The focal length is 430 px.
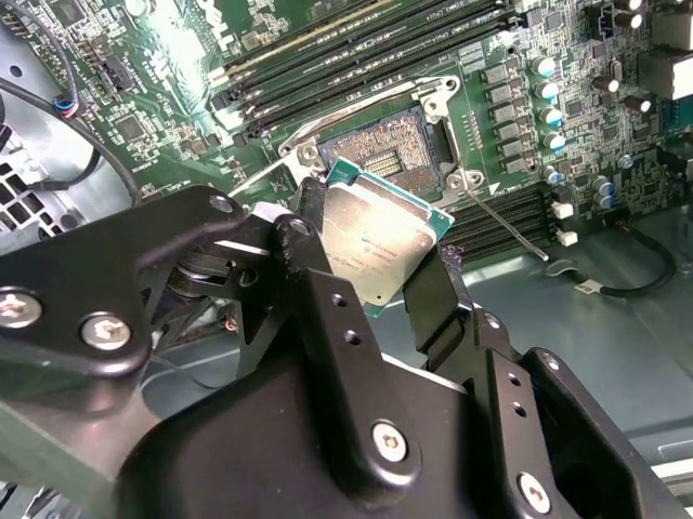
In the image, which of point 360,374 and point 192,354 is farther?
point 192,354

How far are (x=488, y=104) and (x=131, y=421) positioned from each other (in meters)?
0.222

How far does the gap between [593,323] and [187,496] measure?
0.745ft

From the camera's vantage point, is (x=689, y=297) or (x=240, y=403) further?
(x=689, y=297)

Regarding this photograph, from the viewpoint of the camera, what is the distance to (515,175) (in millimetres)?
248

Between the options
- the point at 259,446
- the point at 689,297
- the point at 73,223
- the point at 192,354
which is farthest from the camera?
the point at 192,354

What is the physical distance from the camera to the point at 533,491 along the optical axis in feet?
0.214

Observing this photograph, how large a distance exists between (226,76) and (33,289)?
0.174 metres

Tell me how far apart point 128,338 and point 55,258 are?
2.0 cm

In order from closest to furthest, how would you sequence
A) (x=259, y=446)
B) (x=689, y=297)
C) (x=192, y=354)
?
(x=259, y=446)
(x=689, y=297)
(x=192, y=354)

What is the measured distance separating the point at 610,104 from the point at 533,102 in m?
0.042

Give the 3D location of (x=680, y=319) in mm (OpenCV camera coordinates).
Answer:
(160, 30, 202)

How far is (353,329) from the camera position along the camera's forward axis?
82 mm

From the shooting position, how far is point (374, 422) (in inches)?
2.53

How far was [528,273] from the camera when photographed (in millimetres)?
272

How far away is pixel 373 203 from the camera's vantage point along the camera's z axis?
0.470 feet

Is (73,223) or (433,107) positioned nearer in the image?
(433,107)

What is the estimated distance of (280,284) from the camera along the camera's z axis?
0.104 m

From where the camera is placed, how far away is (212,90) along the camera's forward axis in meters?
0.223

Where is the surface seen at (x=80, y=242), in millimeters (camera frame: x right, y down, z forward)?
(-46, -3, 74)

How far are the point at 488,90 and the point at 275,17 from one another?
11.3 cm

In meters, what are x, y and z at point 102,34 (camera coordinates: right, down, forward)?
(-0.119, -0.110, 0.208)

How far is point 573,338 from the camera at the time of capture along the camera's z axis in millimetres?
219
